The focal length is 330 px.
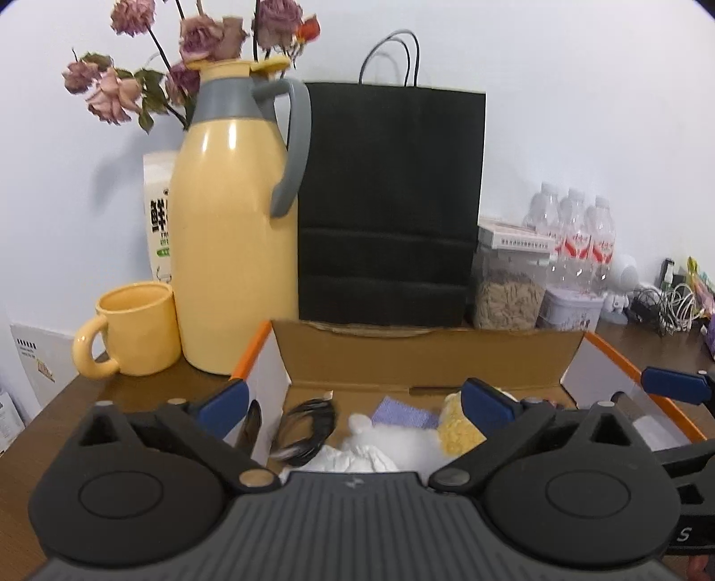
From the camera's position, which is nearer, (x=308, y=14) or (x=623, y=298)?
(x=308, y=14)

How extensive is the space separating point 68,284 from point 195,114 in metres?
0.621

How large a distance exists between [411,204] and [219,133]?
0.810 feet

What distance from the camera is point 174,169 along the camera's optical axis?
270 mm

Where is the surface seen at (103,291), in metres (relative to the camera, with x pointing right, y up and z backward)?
(-0.546, 0.016, -0.575)

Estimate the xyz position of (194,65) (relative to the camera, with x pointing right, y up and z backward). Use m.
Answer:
(-0.170, 0.246, -0.257)

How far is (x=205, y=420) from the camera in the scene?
9.9 cm

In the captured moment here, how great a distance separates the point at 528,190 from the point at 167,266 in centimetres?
56.7

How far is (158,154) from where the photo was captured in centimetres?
34.6

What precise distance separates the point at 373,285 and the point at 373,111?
0.752ft

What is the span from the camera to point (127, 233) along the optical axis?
0.532 metres

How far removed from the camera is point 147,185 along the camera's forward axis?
0.327 metres

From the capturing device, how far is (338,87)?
368mm

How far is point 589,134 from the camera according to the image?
45.1cm

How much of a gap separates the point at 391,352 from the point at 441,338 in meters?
0.047

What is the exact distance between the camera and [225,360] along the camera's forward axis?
0.311 metres

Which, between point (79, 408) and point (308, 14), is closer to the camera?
point (79, 408)

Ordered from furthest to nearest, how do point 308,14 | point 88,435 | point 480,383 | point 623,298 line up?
point 623,298 > point 308,14 > point 480,383 > point 88,435

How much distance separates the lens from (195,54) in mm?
253

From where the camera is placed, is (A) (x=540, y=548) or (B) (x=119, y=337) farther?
(B) (x=119, y=337)

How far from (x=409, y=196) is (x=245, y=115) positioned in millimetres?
225

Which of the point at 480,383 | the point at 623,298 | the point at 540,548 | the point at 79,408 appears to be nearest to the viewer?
the point at 540,548

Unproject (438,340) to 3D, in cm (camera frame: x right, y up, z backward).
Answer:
(7.4, -3.8, -29.2)
